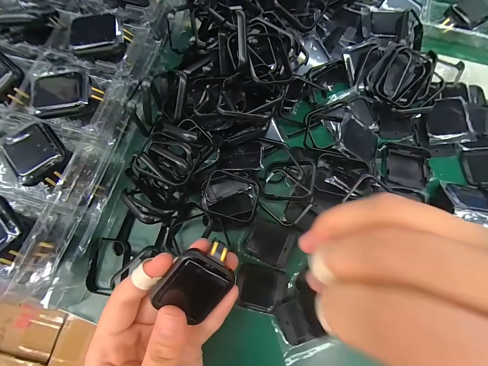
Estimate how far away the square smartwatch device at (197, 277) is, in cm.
14.1
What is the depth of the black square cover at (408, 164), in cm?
20.6
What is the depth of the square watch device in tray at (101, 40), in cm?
19.7
